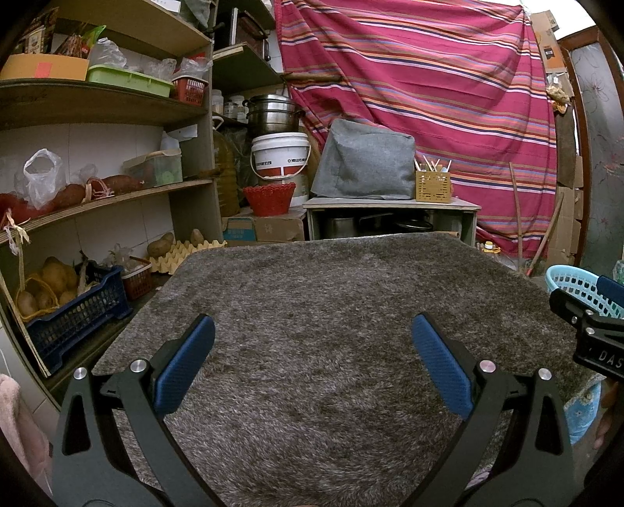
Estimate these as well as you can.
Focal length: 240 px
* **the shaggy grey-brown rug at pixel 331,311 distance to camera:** 340 mm
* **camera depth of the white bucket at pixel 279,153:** 1097 mm
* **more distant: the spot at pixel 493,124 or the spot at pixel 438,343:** the spot at pixel 493,124
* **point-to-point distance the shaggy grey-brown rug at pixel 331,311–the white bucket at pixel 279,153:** 954 mm
